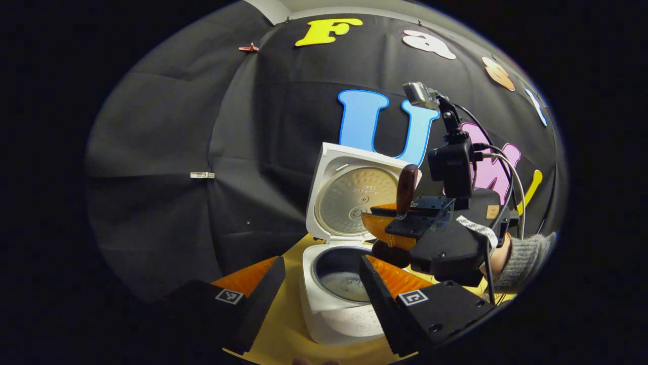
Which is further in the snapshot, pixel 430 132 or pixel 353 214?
pixel 430 132

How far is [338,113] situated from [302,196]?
375mm

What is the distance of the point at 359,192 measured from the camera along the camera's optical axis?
0.330m

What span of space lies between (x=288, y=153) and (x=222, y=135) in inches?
11.01

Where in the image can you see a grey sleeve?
(527,258)

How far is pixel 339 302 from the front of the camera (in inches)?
7.85

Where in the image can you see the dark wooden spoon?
[407, 185]

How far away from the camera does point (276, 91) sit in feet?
1.643

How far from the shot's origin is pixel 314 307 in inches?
7.16

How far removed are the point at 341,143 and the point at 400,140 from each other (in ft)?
0.625

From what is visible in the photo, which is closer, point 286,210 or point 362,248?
point 362,248

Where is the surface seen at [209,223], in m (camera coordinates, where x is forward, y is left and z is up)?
(0.530, 0.467, -0.170)

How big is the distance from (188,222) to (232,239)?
0.744 feet

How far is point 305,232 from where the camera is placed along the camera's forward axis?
2.376ft

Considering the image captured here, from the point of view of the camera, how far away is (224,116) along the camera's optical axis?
48.0 cm

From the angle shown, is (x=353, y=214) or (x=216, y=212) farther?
(x=216, y=212)

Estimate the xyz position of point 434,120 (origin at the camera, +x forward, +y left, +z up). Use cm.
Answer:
(38.8, -34.9, 23.8)

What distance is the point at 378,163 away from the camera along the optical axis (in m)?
0.299

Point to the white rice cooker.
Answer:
(333, 314)

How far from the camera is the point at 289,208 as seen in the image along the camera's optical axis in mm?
673
